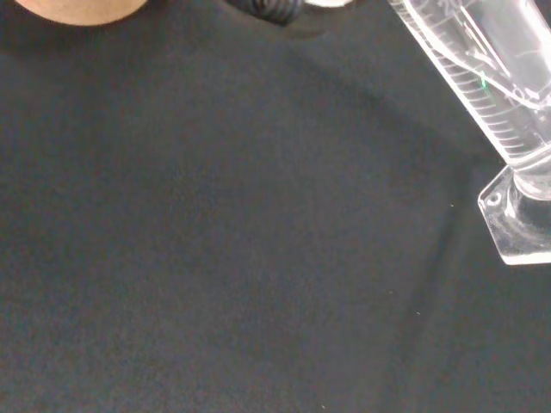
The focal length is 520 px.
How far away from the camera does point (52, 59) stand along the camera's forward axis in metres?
0.232

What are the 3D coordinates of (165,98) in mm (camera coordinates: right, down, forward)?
(-52, -51, 246)

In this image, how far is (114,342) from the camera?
22.8 centimetres

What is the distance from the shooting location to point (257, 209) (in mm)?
255

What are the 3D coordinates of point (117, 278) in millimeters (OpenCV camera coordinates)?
(-70, 31, 231)

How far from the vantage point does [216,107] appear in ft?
0.832

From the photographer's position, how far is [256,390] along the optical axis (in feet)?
0.808

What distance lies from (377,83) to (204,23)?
0.316 ft

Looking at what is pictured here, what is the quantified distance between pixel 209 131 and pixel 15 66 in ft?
0.283

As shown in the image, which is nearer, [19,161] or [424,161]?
[19,161]

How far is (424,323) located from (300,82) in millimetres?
142

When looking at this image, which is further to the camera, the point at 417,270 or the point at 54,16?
the point at 417,270

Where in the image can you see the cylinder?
(481, 77)

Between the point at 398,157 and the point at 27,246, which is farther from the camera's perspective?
the point at 398,157

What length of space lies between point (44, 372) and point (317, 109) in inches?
6.85

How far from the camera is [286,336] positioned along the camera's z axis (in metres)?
0.253

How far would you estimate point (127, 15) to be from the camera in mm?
244

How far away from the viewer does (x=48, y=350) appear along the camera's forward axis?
219 mm
